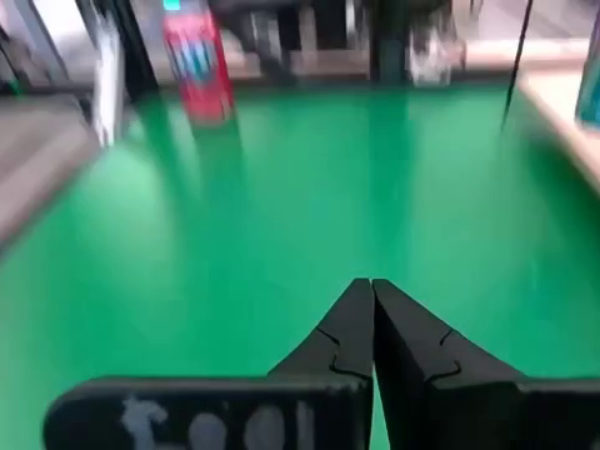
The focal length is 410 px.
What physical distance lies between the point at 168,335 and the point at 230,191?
16.9 centimetres

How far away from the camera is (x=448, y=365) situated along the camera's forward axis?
0.060 m

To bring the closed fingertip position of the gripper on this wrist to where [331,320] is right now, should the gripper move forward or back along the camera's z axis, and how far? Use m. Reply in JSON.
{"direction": "back", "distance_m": 0.030}

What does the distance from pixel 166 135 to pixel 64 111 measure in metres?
0.205

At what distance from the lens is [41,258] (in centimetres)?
36.8

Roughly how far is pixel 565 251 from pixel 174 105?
0.523 m

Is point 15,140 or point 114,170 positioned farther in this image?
point 15,140

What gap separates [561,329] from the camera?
9.93 inches

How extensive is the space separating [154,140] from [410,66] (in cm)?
35.9

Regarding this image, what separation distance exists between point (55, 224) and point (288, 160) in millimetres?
236

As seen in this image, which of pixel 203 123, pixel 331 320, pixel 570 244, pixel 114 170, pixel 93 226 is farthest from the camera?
pixel 203 123

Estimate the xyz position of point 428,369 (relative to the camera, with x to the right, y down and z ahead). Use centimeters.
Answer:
(2.0, 2.2, 6.0)

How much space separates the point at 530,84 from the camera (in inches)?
17.32

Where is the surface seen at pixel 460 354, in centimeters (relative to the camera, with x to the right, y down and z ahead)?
(2.6, 2.1, 6.3)

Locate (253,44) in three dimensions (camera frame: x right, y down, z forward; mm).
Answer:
(-62, -244, 554)

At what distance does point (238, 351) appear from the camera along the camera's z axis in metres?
0.271

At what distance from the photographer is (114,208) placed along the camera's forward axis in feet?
1.361

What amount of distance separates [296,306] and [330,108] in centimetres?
33.2

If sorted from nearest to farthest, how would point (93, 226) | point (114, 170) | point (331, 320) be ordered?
point (331, 320) → point (93, 226) → point (114, 170)

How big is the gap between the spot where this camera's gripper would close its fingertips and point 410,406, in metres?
0.042

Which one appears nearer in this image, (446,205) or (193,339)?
(193,339)

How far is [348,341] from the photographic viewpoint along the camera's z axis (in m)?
0.069

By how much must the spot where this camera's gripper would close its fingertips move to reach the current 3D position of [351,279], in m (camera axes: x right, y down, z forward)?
(0.021, 0.022, 0.201)

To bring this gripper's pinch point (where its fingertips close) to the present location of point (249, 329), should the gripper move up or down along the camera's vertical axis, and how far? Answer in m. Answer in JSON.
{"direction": "down", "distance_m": 0.053}

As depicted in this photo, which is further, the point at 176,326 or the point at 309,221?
the point at 309,221

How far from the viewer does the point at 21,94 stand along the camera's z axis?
0.656 meters

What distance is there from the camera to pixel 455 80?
0.554 m
